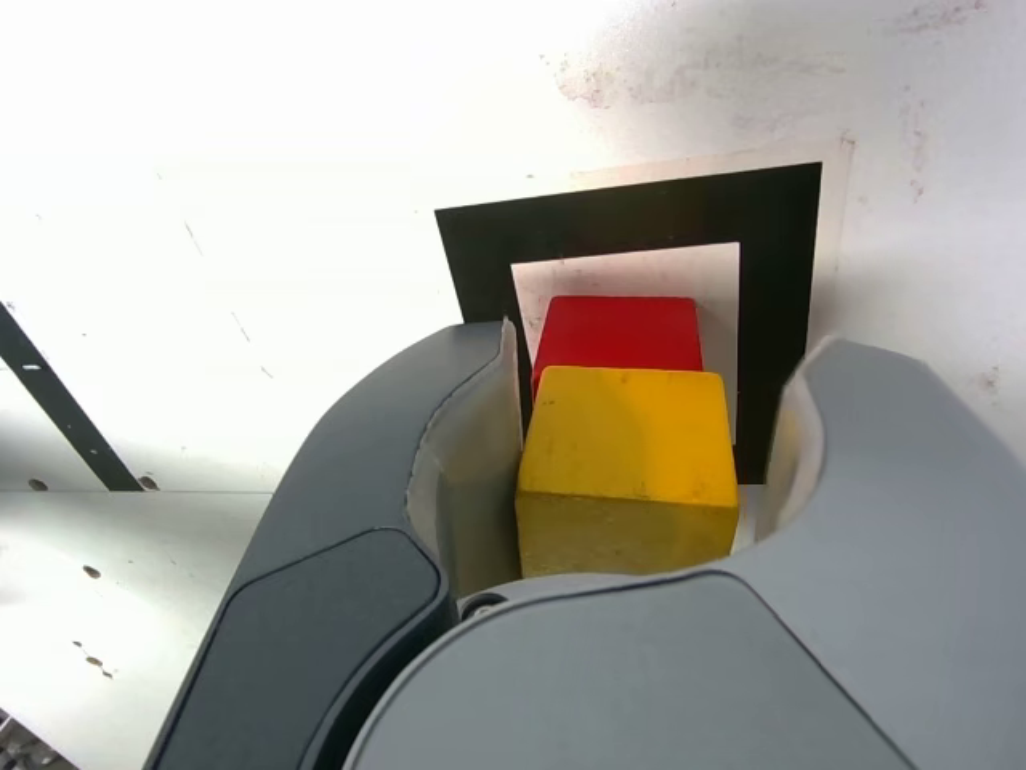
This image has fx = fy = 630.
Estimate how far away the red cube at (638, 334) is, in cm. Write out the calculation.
Actual span ≈ 4.1 cm
Edge pixels: (539, 346), (698, 328)
Span in the image = √((698 - 539)² + (346 - 328)²) = 160 px
Depth = focal length × actual span / span in the image = 630 × 4.1 / 160 = 16.1 cm
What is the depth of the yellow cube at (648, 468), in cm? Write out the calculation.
Actual span ≈ 3.9 cm
Edge pixels: (520, 472), (733, 466)
Span in the image = √((733 - 520)² + (472 - 466)²) = 213 px
Depth = focal length × actual span / span in the image = 630 × 3.9 / 213 = 11.5 cm
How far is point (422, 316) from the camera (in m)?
0.19
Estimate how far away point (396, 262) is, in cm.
18.3
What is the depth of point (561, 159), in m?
0.16
